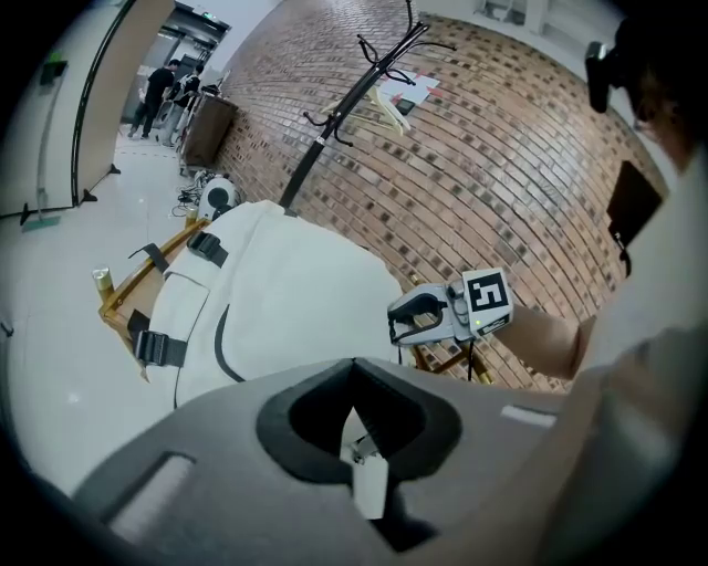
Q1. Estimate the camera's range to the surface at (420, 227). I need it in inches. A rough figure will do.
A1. 28 inches

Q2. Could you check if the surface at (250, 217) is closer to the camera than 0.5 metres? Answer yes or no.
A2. Yes

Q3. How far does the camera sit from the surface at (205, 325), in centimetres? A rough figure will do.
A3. 14 centimetres

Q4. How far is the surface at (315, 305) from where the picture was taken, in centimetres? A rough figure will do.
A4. 22 centimetres

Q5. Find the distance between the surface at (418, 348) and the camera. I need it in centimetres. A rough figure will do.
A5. 46 centimetres

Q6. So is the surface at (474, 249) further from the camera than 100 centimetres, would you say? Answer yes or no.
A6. No

